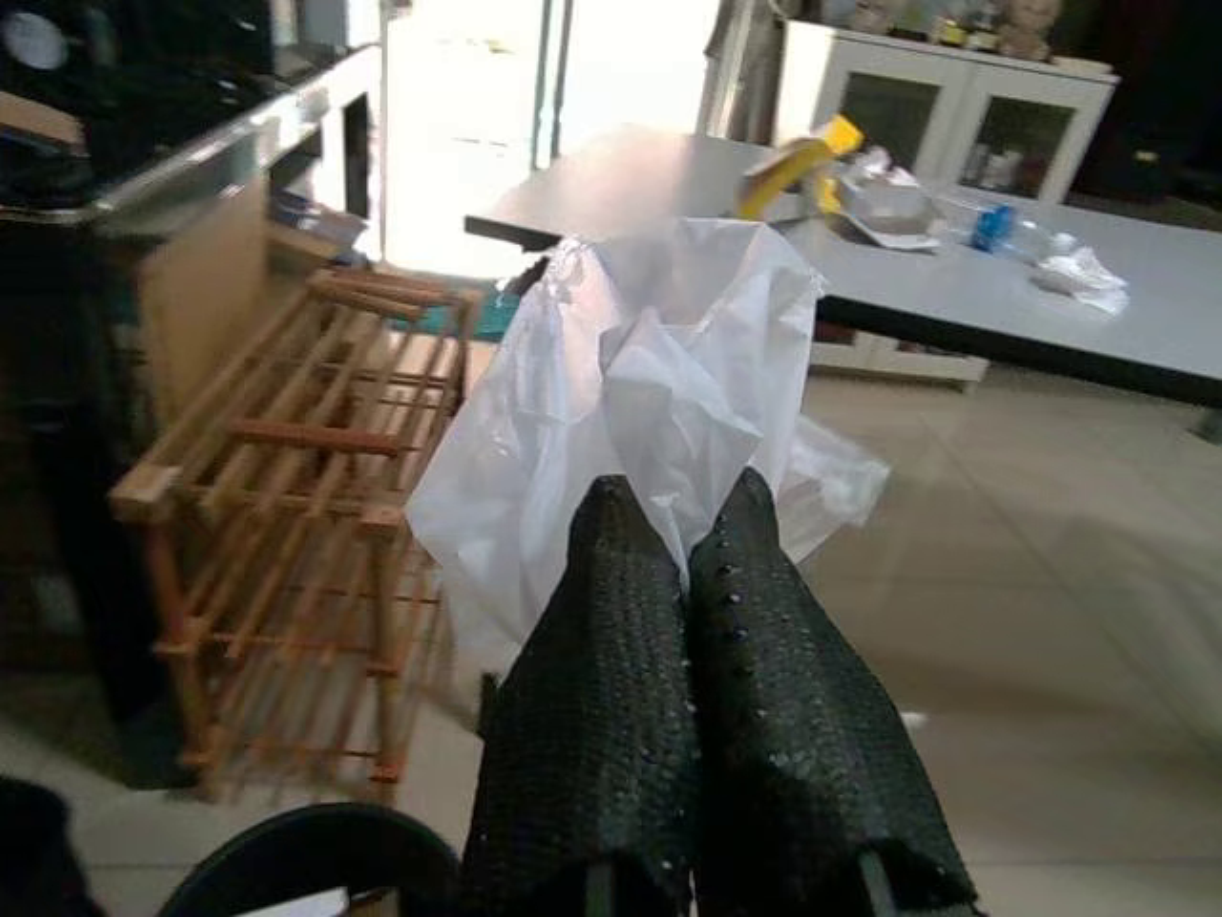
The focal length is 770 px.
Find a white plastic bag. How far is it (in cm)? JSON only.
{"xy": [650, 384], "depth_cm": 8.7}
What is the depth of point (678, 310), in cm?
12.4
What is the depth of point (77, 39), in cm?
76.6
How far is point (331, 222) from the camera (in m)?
1.226
